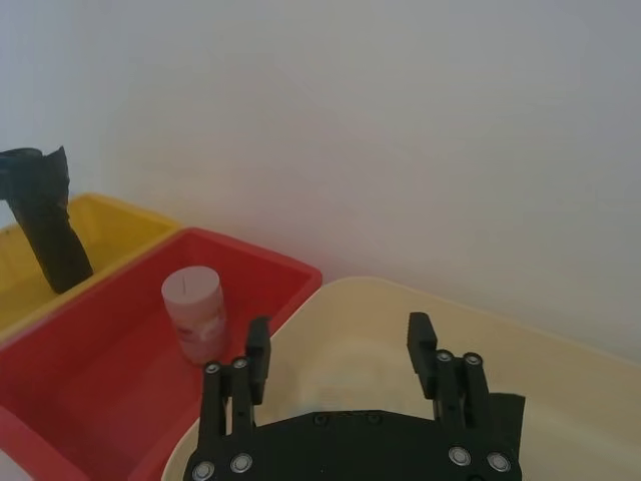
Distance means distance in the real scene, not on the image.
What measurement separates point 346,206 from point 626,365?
276mm

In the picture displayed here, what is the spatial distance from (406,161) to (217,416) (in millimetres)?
297

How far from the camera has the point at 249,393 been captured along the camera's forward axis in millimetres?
139

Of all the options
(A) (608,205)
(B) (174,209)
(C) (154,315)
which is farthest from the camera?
(B) (174,209)

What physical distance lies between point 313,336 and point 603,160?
0.273 meters

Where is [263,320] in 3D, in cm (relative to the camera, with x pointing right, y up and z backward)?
(-2.5, -3.4, -17.0)

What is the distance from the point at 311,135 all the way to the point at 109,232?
312 mm

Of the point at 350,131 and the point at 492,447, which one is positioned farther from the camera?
the point at 350,131

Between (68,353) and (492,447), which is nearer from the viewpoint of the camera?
(492,447)

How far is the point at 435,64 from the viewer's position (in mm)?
318

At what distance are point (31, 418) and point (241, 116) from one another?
0.343 m

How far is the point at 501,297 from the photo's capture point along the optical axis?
1.276 ft

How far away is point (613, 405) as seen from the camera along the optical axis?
30.4cm

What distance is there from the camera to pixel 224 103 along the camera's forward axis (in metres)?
0.439

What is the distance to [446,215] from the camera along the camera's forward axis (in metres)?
0.377

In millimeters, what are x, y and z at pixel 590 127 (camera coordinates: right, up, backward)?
(198, 83, -287)

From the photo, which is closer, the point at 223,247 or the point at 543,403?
the point at 543,403

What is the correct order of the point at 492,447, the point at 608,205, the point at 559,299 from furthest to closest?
1. the point at 559,299
2. the point at 608,205
3. the point at 492,447

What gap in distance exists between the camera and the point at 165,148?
51.8 centimetres

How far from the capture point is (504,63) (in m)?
0.294

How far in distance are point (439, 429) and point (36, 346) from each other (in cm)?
34.4

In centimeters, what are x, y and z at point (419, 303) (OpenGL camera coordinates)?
(8.8, -5.7, -35.9)

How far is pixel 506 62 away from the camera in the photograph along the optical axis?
0.964 ft
